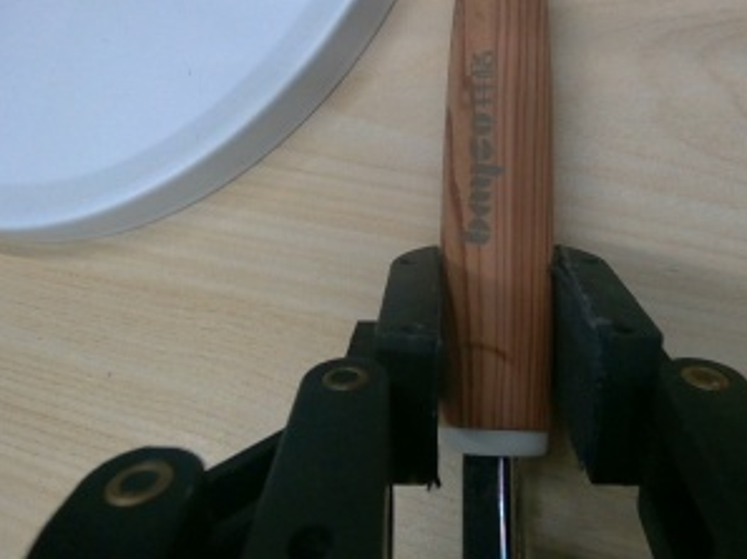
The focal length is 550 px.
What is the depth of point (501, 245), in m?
0.085
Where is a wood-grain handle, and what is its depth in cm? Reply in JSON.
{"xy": [496, 137], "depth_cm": 8.8}
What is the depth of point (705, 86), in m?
0.113
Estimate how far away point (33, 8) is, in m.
0.152
